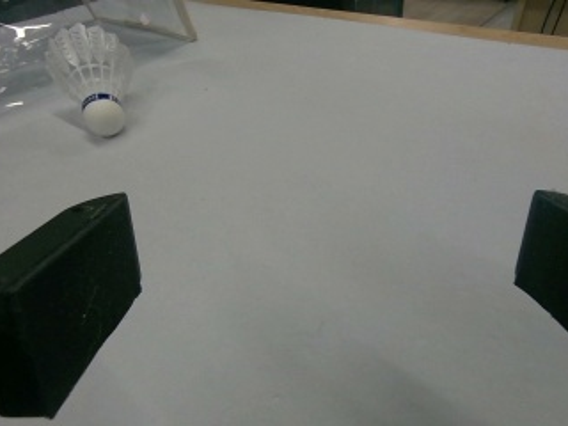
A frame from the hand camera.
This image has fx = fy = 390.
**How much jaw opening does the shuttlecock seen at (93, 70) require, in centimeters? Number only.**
5.6

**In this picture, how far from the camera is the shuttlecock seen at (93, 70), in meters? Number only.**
0.275

